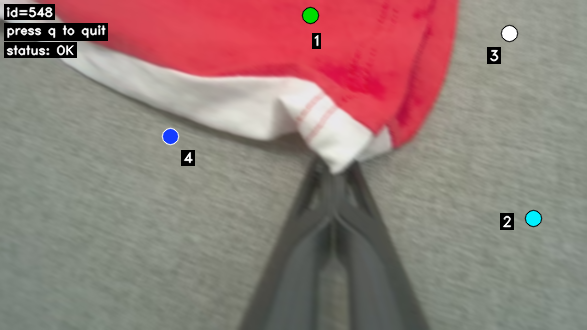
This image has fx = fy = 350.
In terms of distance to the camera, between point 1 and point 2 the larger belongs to point 1.
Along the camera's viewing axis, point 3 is 0.118 m out.
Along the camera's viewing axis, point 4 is 0.121 m out.
